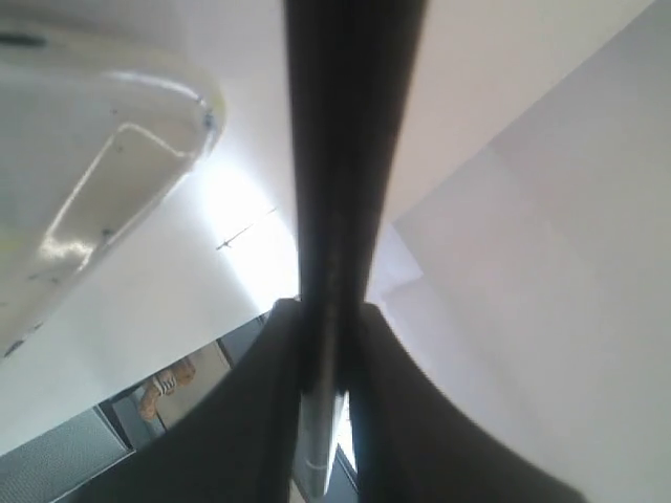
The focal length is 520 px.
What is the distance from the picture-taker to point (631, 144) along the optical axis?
43.0cm

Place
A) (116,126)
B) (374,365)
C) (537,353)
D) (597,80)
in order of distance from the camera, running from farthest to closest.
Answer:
(537,353) > (597,80) > (116,126) > (374,365)

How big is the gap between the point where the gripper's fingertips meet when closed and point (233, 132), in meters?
0.082

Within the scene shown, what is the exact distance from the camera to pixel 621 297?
0.476 meters

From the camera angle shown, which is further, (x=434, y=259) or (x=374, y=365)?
(x=434, y=259)

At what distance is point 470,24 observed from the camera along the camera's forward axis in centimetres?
21.4

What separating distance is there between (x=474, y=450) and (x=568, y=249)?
47.8 cm

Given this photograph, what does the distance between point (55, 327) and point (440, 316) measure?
49.1cm

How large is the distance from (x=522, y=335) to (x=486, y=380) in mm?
84

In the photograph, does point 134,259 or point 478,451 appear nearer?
point 478,451

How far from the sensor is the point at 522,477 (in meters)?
0.061

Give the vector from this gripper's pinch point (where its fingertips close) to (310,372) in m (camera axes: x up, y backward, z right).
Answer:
(0.001, 0.011, -0.004)

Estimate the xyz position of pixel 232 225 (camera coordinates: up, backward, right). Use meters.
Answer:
(0.000, -0.239, -0.047)

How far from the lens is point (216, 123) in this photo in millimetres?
150

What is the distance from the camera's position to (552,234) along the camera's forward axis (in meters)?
0.505

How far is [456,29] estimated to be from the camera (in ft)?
0.685

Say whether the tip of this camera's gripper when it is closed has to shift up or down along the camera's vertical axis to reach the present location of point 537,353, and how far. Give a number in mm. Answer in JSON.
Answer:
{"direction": "down", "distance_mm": 105}

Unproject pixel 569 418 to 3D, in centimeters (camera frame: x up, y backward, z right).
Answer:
(-20.3, -54.7, 24.8)

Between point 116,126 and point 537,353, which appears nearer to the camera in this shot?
point 116,126

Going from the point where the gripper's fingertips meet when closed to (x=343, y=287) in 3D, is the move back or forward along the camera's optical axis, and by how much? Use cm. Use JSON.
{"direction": "back", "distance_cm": 3.3}

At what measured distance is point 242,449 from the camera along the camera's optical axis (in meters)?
0.066

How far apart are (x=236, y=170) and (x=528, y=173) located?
385mm

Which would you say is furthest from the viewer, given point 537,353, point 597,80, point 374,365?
point 537,353

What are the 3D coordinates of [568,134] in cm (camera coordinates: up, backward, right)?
(8.1, -46.4, 21.0)

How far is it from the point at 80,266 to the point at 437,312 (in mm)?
526

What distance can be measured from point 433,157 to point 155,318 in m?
0.227

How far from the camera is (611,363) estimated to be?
1.644 feet
